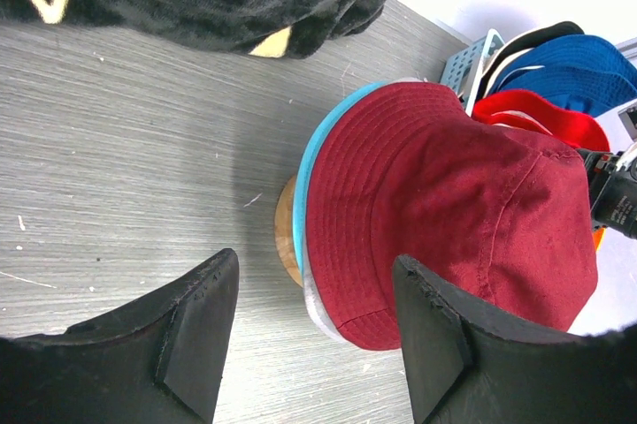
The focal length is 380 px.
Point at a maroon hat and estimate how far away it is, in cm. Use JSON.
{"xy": [456, 192], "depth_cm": 23.0}
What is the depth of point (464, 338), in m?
0.074
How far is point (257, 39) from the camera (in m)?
0.360
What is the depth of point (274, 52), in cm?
38.7
